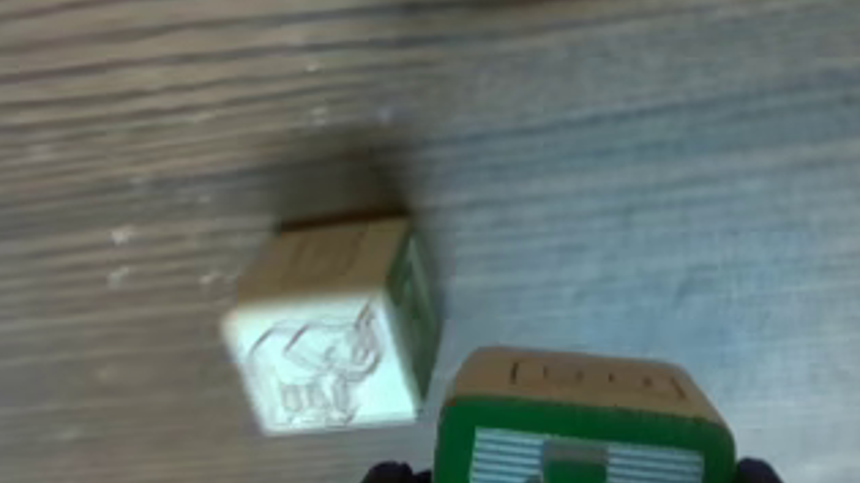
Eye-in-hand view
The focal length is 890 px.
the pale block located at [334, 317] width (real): 4 cm
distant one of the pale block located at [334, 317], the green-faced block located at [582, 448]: the pale block
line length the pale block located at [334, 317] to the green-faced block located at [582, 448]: 9 cm
